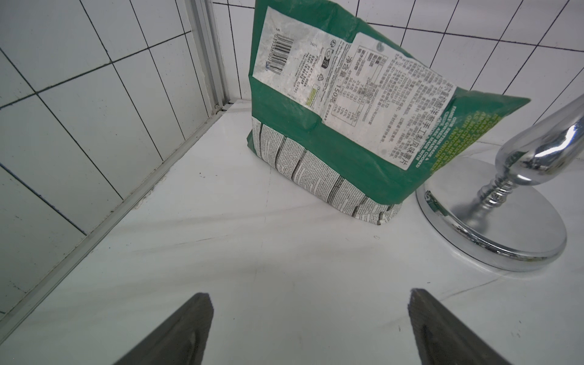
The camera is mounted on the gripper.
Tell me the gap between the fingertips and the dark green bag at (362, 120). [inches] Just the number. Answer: 5.9
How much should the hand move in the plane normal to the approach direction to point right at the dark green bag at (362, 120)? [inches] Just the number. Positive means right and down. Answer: 2.3, -2.0
